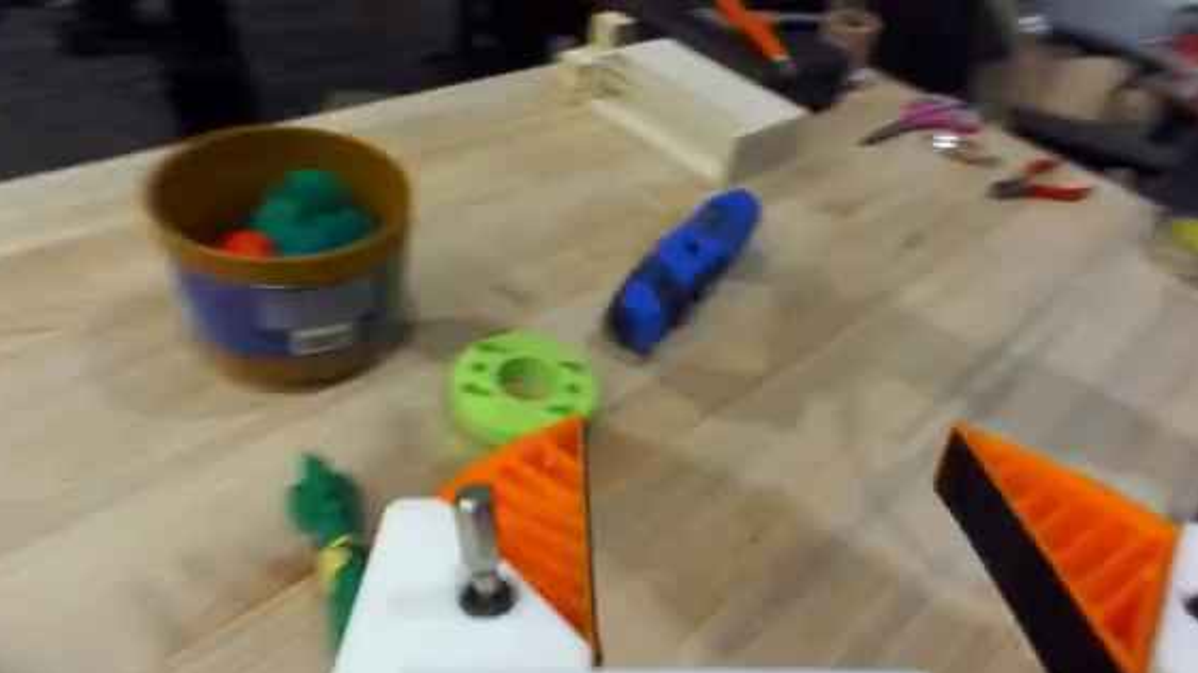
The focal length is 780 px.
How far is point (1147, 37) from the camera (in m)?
1.747
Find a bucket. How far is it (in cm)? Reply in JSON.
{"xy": [295, 317], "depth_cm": 40.7}
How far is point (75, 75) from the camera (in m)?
2.401
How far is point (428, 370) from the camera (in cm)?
48.1
